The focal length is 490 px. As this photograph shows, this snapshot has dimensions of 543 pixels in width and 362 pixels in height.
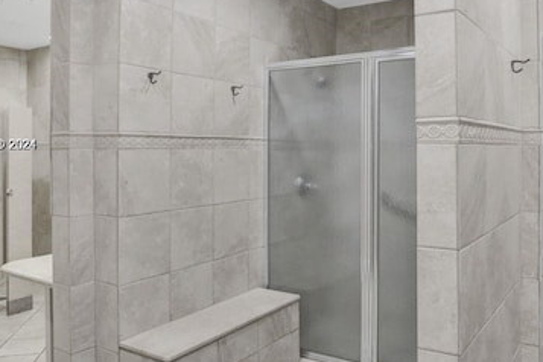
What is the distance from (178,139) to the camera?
2552mm

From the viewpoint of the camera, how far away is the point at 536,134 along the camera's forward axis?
2147mm

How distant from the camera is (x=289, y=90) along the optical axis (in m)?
3.00

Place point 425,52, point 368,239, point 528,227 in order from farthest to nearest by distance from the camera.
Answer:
point 368,239
point 528,227
point 425,52

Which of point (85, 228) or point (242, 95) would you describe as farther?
point (242, 95)

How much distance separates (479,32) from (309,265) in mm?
1798

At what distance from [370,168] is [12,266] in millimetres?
2129

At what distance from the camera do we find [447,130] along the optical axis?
1.44 metres

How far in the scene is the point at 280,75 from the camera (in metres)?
3.03

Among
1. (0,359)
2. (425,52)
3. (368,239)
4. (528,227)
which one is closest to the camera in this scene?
(425,52)

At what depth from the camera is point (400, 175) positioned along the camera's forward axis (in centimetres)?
259

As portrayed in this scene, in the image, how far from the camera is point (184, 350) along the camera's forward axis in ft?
7.34

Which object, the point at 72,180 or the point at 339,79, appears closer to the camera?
the point at 72,180

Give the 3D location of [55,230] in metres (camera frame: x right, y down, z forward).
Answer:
(-0.98, 0.22, 2.43)

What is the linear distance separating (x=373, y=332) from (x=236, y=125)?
1.41 m

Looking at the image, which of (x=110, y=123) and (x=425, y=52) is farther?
(x=110, y=123)

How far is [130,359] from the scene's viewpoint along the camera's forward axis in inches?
91.4

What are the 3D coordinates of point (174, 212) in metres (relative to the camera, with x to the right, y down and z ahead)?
(-0.47, 0.15, 2.55)

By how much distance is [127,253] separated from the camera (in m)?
2.36

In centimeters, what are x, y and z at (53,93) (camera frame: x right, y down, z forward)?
(-99, -41, 240)

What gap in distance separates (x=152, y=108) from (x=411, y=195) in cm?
139

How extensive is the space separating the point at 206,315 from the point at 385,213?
1.09 m

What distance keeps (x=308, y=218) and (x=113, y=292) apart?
1.15 m
